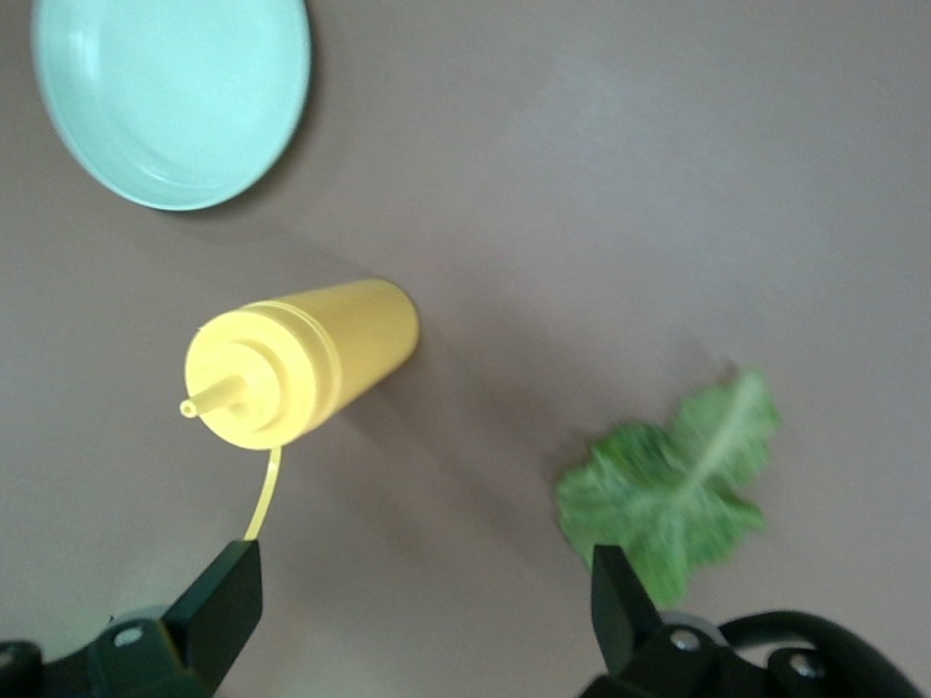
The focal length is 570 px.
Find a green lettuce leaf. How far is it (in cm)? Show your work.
Location: (650, 493)
Endpoints: (634, 423), (738, 541)
Apparent size = √((738 - 634)² + (541 - 423)²) = 157 px
Real size ≈ 10.3 cm
Distance = focal length × real size / apparent size = 570 × 10.3 / 157 = 37.4 cm
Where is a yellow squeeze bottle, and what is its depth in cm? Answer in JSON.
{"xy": [277, 364], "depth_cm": 22.9}
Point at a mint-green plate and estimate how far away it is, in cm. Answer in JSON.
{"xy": [176, 98], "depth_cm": 39.1}
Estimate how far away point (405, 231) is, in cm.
37.9
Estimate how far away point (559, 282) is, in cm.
36.4
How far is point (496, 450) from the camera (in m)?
0.394
